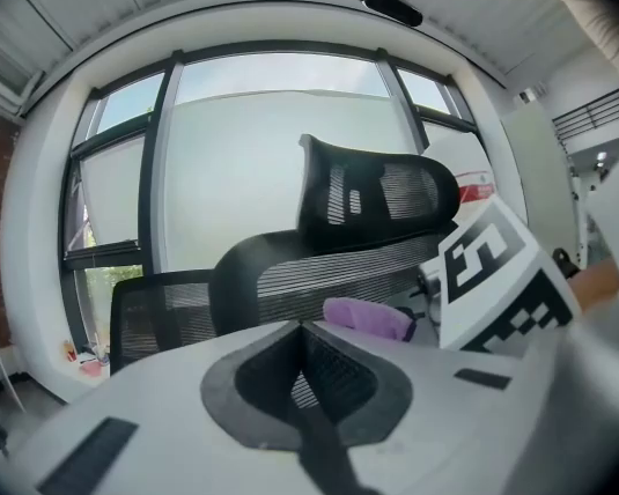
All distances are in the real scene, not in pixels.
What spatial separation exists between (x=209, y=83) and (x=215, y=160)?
671 millimetres

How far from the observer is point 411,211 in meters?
0.297

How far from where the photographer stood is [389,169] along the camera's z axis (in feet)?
0.965

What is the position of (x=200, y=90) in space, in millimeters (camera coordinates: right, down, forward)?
(-736, -1074, 786)

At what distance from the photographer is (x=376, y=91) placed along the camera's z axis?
3.264 ft

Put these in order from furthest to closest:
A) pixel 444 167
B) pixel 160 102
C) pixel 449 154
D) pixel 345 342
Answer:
pixel 160 102
pixel 449 154
pixel 444 167
pixel 345 342

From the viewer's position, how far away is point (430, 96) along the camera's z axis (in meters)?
1.131

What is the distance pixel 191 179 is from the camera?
2.627 feet

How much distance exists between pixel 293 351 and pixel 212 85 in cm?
152.2

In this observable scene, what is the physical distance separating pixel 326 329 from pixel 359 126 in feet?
4.023

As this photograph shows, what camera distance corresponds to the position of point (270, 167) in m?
0.873

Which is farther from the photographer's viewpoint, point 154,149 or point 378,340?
point 154,149

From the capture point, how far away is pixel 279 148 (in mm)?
877

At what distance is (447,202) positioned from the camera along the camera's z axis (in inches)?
11.58

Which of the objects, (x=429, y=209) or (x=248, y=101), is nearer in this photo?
(x=429, y=209)

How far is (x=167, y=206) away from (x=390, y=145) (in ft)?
4.715

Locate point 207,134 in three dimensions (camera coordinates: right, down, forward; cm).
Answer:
(-59.5, -66.1, 80.0)
